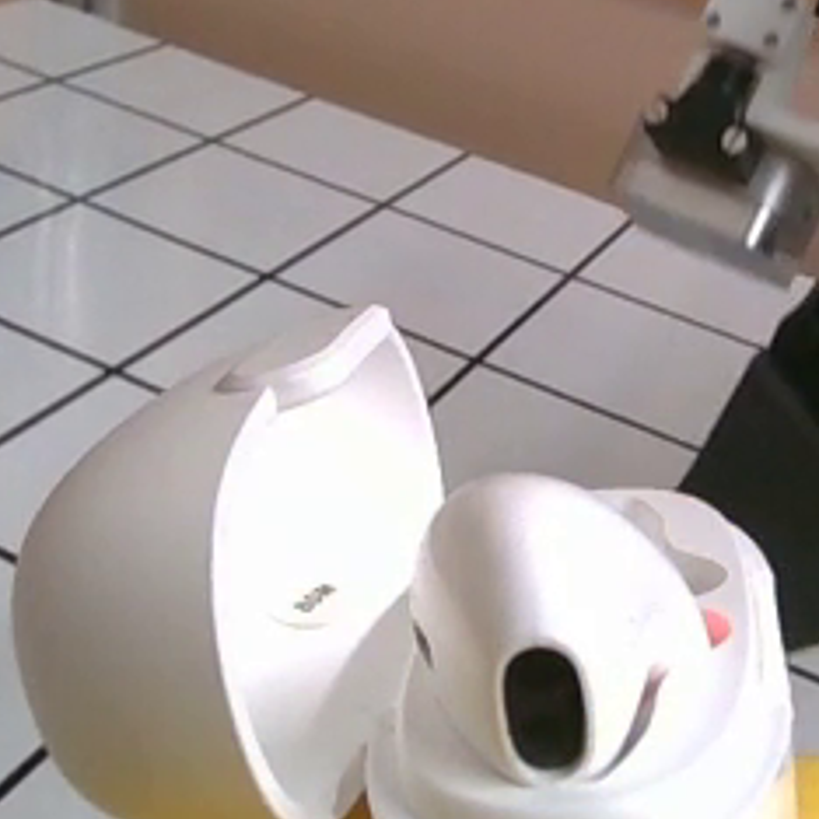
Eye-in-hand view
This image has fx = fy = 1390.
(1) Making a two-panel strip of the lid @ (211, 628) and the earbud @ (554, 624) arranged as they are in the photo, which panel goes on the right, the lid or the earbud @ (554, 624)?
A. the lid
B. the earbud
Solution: B
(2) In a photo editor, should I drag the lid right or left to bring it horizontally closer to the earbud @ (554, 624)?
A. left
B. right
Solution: B
